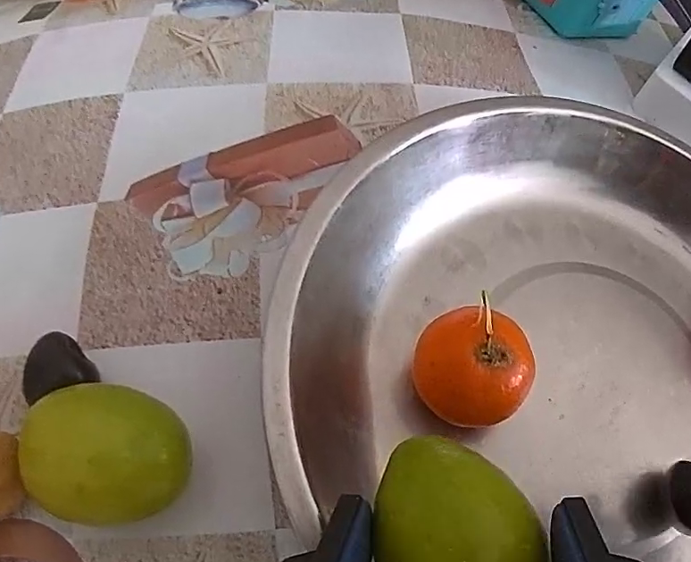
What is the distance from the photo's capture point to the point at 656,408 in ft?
0.58

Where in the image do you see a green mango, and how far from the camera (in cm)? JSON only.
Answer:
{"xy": [461, 545], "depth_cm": 9.5}

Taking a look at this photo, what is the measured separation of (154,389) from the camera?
16.8 cm

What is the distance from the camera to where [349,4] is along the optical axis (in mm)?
276

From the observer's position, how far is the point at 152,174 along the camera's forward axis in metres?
0.21

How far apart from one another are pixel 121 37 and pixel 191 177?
4.44 inches

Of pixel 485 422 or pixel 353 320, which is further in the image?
pixel 353 320

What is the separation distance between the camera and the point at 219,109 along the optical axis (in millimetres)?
228

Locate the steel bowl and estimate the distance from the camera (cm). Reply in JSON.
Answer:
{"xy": [572, 183], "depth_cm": 21.6}

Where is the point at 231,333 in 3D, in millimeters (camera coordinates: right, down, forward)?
(-38, 17, 179)

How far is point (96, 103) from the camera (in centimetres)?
22.6

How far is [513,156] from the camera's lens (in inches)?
8.16

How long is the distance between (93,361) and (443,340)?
0.380 ft

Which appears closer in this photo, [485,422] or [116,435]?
[116,435]

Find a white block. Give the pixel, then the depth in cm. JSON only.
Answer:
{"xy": [682, 102], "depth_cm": 23.8}

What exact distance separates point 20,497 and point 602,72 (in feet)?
1.10

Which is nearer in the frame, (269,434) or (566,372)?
(269,434)

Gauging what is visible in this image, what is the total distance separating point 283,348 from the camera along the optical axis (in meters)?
0.14

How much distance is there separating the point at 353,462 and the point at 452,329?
4.8 cm

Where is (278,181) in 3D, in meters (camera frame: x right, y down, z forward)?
(-0.027, -0.039, 0.210)
